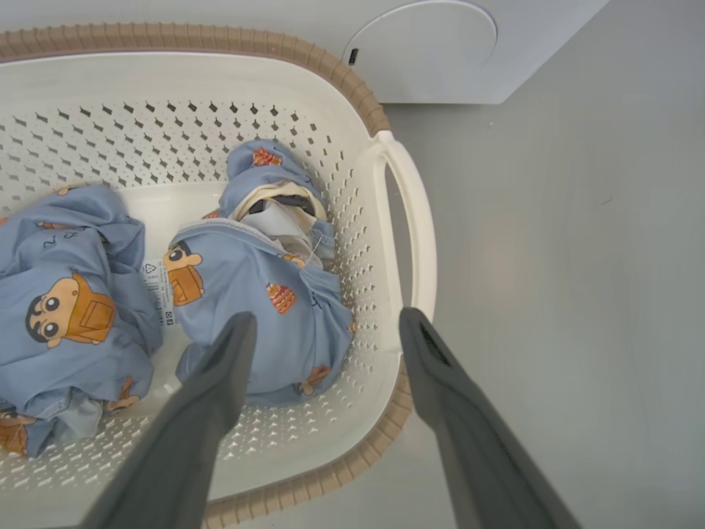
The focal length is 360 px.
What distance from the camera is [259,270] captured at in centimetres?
21.5

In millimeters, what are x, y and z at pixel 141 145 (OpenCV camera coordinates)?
(-141, -80, 235)

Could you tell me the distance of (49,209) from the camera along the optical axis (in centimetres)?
23.6

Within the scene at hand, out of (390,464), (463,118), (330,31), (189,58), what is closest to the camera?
(189,58)

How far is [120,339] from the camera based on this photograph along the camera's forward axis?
0.711 ft

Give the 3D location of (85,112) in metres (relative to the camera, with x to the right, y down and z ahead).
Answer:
(-0.154, -0.088, 0.199)

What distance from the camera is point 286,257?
22.3 centimetres

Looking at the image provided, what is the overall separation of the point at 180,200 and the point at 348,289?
15.8 cm

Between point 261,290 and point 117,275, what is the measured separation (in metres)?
0.11

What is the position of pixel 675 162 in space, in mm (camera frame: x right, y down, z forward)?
(353, -112, 395)

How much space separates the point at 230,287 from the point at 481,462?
17.7cm

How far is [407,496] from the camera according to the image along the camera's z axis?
294 millimetres

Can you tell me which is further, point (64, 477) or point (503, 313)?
point (503, 313)

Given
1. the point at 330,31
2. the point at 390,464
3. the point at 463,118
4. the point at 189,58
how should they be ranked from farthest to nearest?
1. the point at 463,118
2. the point at 390,464
3. the point at 330,31
4. the point at 189,58

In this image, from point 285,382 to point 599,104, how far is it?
1.377 ft

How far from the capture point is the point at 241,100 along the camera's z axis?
20.7 centimetres

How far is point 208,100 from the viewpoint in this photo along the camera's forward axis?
8.12 inches

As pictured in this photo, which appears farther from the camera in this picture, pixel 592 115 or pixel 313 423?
pixel 592 115

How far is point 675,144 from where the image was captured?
1.307 ft

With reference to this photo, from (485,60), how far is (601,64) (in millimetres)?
233

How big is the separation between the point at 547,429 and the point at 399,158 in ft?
0.95

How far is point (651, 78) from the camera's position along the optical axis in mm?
405

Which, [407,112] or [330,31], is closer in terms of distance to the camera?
[330,31]
